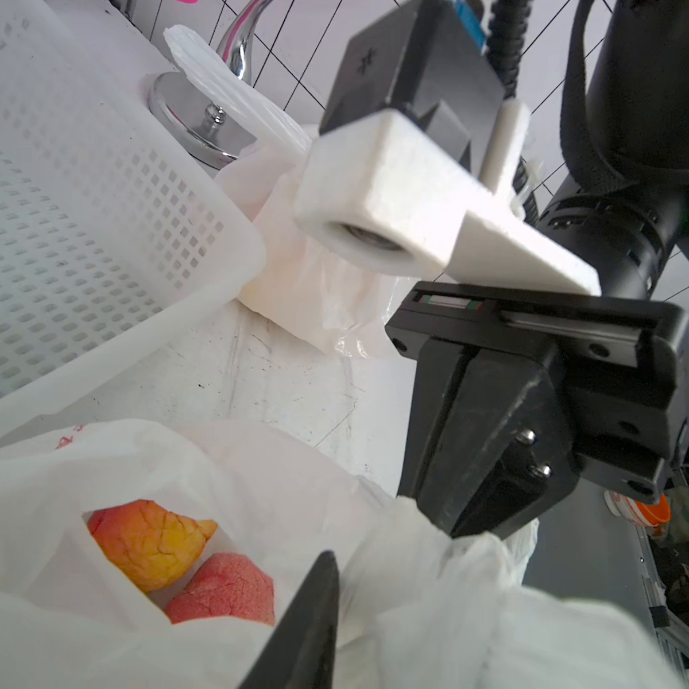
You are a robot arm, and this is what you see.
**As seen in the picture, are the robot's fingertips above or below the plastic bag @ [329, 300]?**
below

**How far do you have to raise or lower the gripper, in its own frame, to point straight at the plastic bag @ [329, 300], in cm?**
4.1 down

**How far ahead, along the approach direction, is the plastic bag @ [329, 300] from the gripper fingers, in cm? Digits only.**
28.4

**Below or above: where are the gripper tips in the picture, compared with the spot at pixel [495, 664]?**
above

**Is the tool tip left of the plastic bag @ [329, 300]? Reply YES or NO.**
NO

